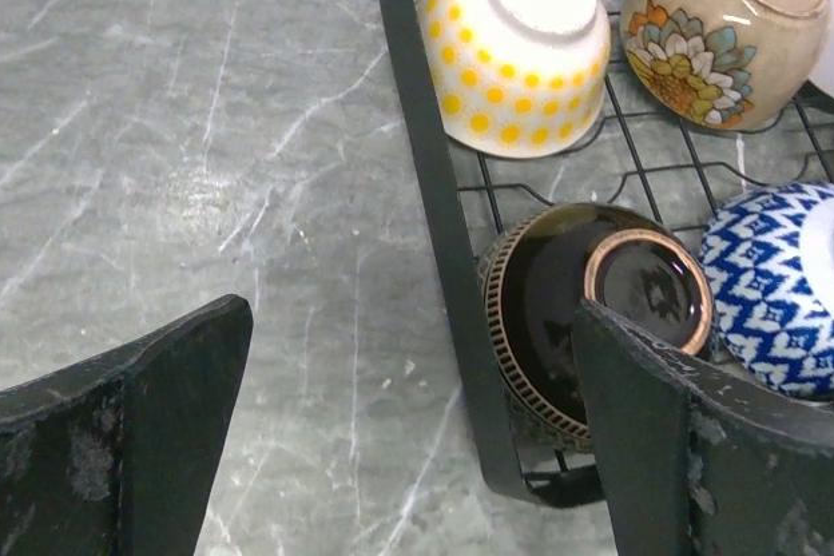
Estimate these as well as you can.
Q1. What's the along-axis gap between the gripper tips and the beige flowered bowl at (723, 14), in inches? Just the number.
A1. 7

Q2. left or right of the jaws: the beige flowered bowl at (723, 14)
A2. right

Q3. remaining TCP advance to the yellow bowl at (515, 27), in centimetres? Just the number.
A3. 16

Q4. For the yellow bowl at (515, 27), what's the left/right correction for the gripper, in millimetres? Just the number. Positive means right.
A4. +41

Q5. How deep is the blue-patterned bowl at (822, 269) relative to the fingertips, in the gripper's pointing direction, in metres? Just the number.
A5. 0.07

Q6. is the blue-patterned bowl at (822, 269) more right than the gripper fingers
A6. Yep.

